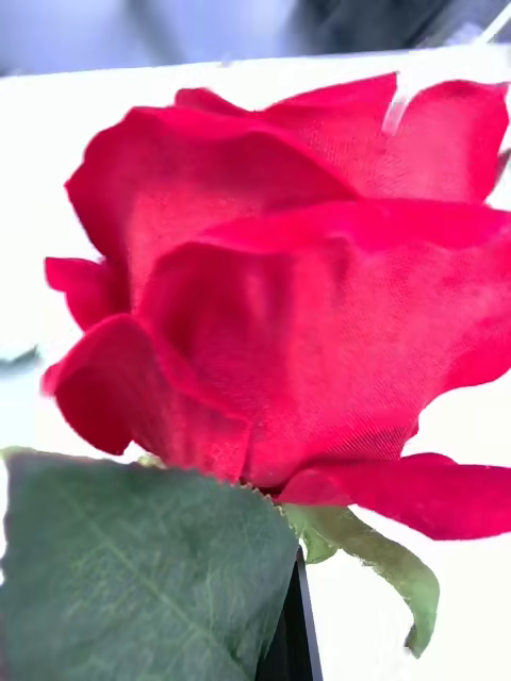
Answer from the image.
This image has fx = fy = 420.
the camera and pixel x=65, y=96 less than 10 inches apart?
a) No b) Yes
a) No
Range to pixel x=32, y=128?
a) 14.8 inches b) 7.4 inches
a) 14.8 inches
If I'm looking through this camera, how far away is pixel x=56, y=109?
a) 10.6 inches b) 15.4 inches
b) 15.4 inches
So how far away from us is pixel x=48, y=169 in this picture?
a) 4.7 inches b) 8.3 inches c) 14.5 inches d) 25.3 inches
c) 14.5 inches
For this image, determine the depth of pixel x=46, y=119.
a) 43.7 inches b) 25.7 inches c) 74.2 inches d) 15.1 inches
d) 15.1 inches
